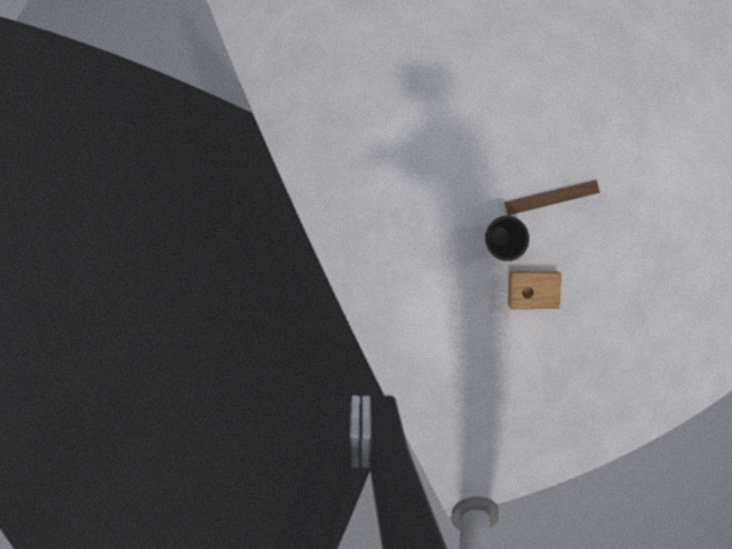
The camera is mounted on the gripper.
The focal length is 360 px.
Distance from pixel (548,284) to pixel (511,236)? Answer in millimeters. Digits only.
84
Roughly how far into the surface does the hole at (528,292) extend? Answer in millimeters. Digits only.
21
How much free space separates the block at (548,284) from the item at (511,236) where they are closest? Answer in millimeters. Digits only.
29
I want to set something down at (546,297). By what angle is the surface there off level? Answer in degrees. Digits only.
0
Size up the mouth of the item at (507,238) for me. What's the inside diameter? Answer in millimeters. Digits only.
47
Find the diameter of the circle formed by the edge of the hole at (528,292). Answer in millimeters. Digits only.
17
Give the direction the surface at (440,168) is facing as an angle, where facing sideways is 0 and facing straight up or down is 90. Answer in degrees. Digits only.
90
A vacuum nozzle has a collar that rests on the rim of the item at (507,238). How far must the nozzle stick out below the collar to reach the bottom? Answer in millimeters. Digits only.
80
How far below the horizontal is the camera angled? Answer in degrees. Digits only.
74
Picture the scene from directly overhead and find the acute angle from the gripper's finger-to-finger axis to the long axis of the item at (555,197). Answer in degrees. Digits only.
17
